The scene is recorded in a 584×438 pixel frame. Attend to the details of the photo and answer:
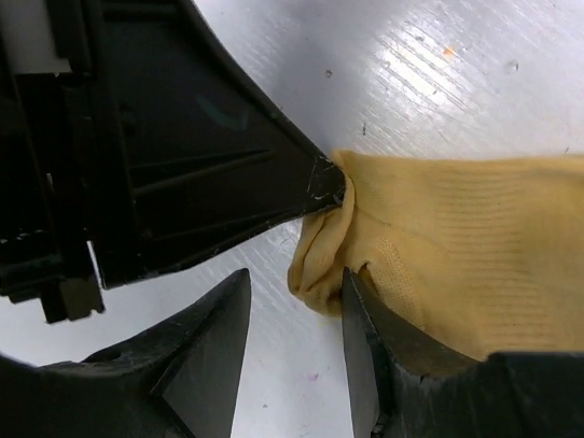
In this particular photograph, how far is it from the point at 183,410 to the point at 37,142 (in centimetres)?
5.5

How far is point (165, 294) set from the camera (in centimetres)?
20.2

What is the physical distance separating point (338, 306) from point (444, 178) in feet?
0.20

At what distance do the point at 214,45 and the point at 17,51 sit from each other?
0.04m

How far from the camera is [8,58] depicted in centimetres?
6.9

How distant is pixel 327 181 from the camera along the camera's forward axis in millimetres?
145

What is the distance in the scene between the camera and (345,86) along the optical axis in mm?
158

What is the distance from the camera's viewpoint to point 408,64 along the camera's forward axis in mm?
148

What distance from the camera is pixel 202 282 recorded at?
0.634 feet

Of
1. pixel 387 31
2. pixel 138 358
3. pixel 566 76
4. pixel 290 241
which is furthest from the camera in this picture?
pixel 290 241

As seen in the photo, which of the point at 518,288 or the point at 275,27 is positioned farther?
the point at 275,27

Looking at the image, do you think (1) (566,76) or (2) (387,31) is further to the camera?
(2) (387,31)

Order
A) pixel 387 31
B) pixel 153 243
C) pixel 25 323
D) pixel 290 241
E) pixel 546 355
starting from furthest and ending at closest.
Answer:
pixel 25 323 > pixel 290 241 > pixel 387 31 > pixel 153 243 > pixel 546 355

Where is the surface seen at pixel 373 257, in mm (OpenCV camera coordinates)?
(29, 14, 151)

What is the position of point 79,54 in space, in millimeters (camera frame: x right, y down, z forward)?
(-37, -28, 75)

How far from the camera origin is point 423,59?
0.15 metres

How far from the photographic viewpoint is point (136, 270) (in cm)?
10.1

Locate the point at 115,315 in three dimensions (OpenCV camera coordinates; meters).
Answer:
(-0.089, 0.049, 0.217)

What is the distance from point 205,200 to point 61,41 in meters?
0.05

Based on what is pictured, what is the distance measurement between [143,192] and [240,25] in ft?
0.34

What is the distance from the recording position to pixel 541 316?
13.3 cm
